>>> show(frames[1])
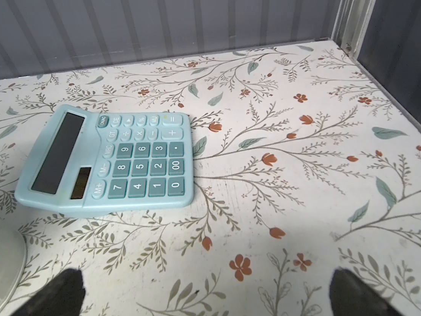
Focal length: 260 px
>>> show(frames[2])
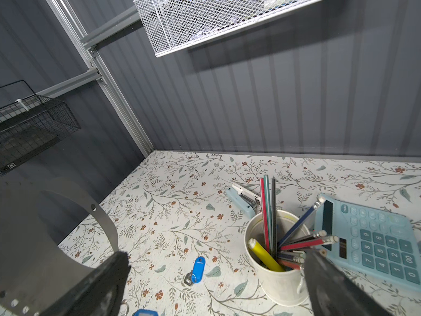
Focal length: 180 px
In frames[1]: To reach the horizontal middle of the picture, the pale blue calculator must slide right.
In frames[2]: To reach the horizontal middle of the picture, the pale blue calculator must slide left.
